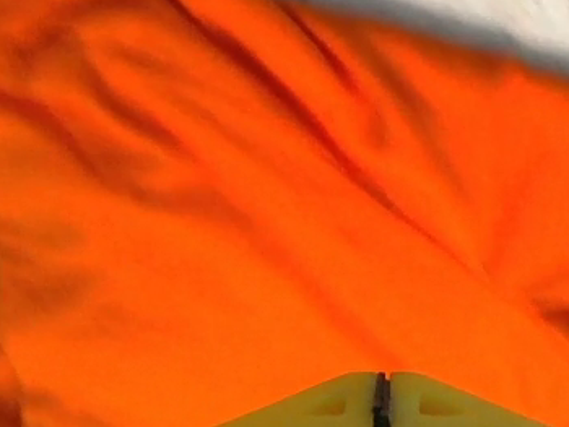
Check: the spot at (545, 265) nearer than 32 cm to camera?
Yes.

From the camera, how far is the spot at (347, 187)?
Around 17.1 cm.

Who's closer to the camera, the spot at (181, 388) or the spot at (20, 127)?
The spot at (20, 127).

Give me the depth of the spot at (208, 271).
Around 18.2 cm.

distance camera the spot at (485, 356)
Around 20.3 cm.

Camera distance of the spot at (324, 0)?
Around 15.5 cm.

